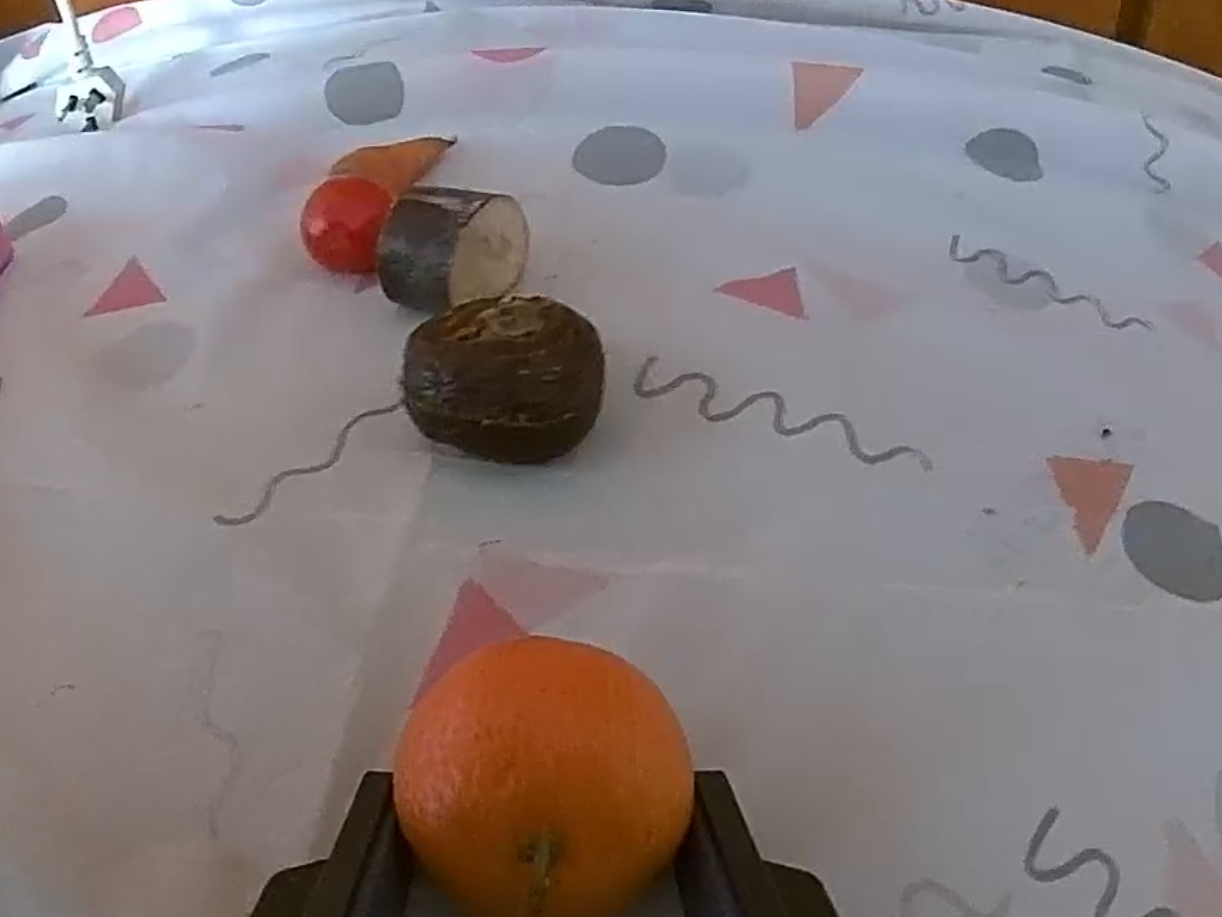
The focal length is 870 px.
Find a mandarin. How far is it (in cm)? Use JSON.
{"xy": [540, 765], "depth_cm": 9.9}
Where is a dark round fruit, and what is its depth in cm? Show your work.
Pixel: (501, 379)
Edges: (401, 379), (602, 379)
Apparent size = 602 - 401 = 201 px
Physical size: about 4.1 cm
Distance = focal length * physical size / apparent size = 870 * 4.1 / 201 = 17.7 cm
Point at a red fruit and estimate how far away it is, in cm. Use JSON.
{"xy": [345, 214], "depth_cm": 21.4}
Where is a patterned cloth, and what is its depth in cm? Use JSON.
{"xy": [1125, 530], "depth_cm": 15.7}
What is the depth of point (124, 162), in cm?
27.2
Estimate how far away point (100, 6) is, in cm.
39.9
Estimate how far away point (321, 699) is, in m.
0.142
